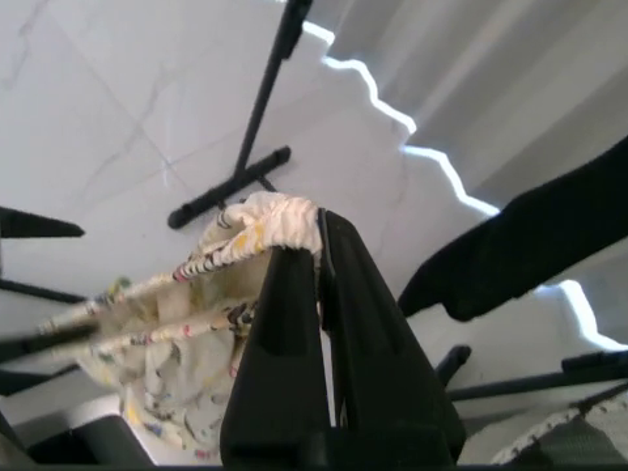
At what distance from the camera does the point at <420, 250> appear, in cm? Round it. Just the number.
123

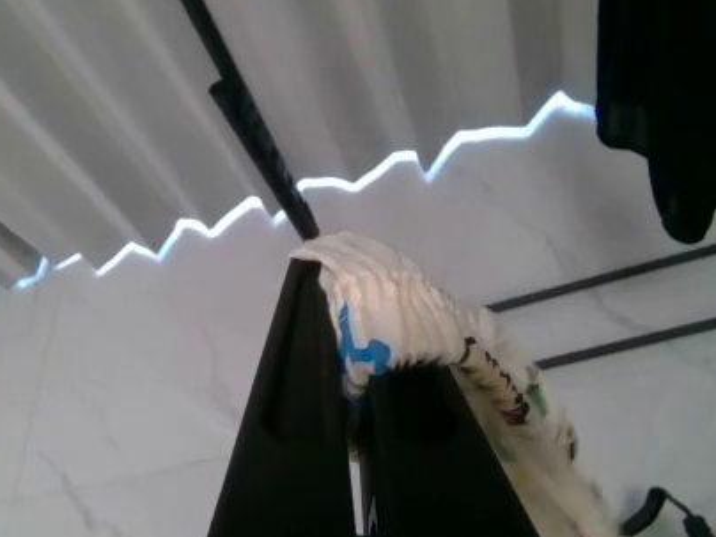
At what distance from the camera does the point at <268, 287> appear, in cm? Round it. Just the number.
137

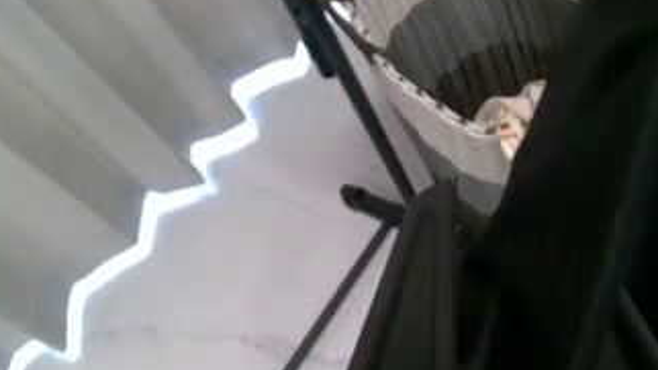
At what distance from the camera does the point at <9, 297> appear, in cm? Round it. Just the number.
132

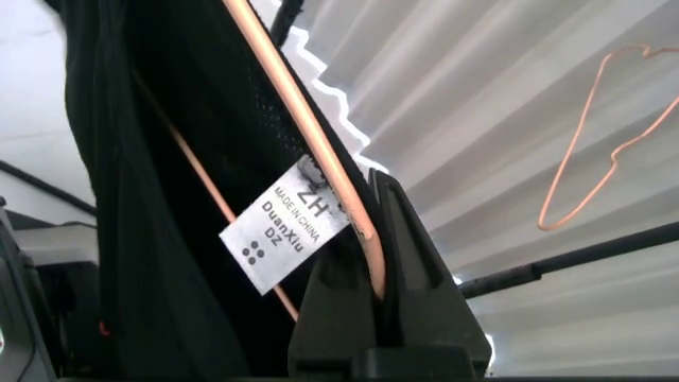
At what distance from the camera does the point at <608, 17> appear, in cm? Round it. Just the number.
81

